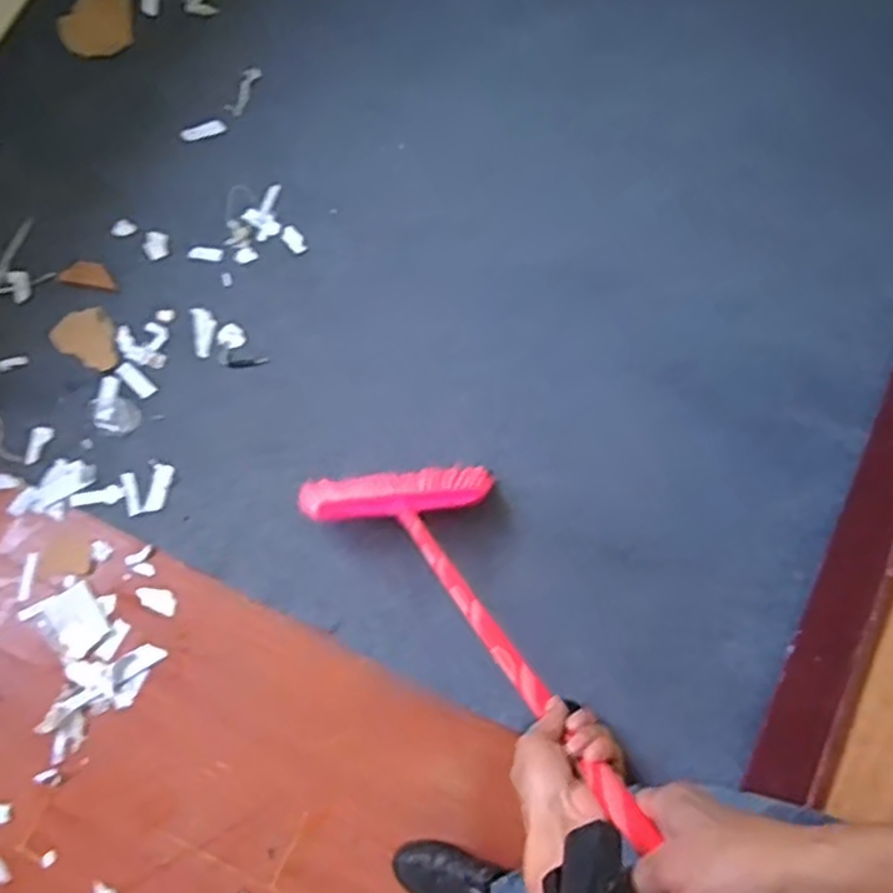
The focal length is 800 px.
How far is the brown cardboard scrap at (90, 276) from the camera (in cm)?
153.3
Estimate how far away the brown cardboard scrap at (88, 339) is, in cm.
151.2
